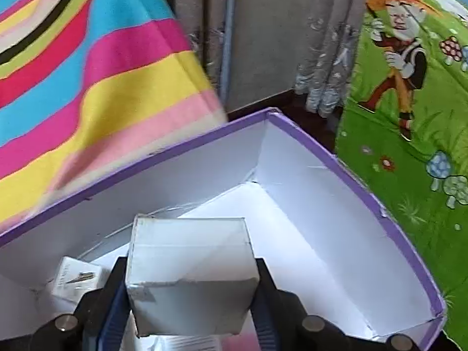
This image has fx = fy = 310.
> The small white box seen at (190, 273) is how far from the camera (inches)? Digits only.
3.7
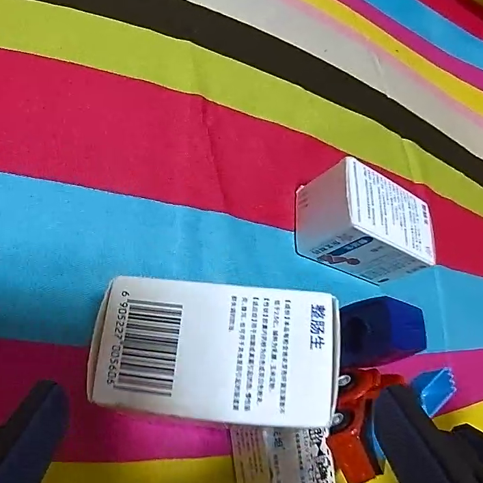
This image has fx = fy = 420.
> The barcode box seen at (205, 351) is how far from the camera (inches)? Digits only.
4.5
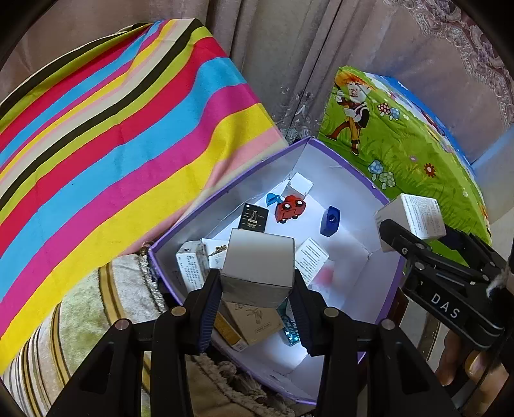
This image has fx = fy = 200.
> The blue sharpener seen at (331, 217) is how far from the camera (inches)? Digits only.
13.3
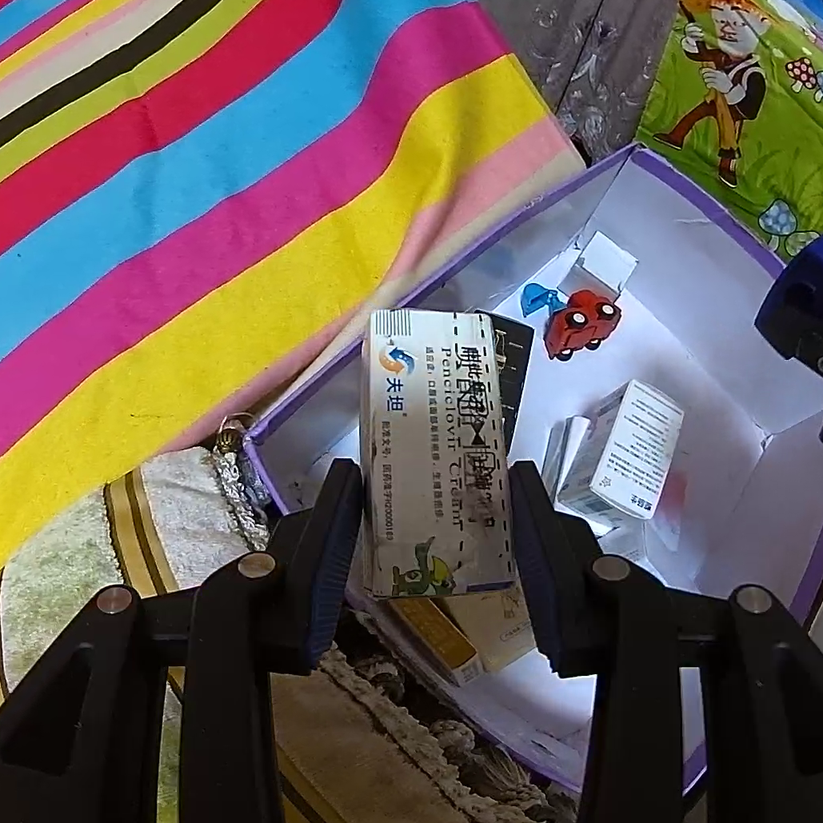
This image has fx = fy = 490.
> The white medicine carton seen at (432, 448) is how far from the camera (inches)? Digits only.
4.5
